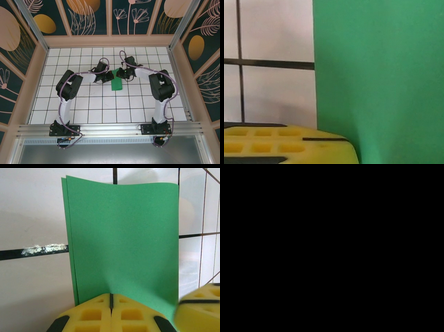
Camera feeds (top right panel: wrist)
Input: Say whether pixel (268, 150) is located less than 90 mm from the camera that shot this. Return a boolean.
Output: false
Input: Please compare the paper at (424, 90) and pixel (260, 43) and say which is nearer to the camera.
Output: the paper at (424, 90)
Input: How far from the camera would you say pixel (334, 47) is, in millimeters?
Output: 135 mm
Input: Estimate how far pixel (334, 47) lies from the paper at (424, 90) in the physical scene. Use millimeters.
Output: 50 mm
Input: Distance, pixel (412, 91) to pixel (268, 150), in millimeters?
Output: 62 mm
